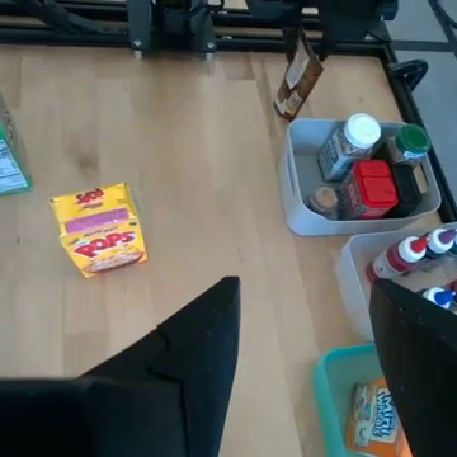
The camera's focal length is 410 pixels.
From the camera, how far is the yellow box at pixel (97, 213) in metres? Round it. Digits only.
0.37
From the camera, how far is the bottle at pixel (397, 259) in metres? Round it. Digits only.
0.49
Planning a pinch grasp: is the yellow box at pixel (97, 213) narrower than the 0.1 metres finger gap?
Yes
how far is it the bottle at pixel (397, 259) to the yellow box at pixel (97, 213)
Answer in metres. Round it. Digits only.
0.33
